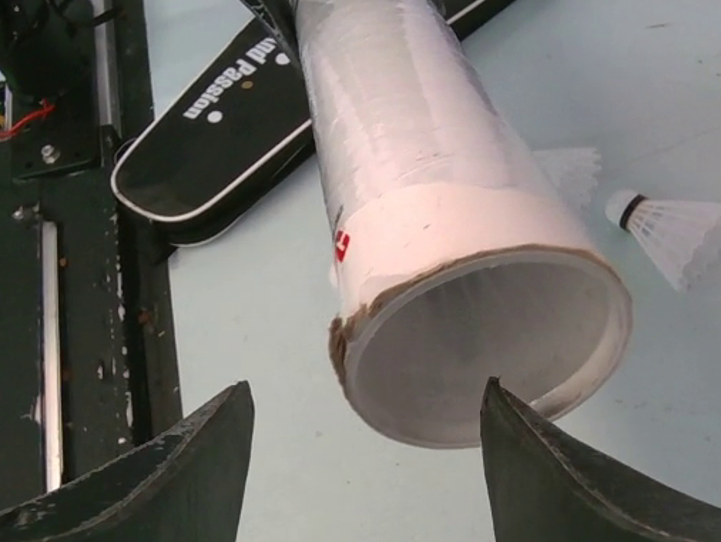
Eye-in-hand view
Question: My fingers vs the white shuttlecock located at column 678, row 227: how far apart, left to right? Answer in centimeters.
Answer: right by 20.2

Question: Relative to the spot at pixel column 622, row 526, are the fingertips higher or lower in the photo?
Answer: higher

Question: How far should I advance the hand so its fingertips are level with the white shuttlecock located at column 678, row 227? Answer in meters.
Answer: 0.220

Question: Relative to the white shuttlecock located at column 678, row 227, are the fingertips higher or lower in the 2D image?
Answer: lower

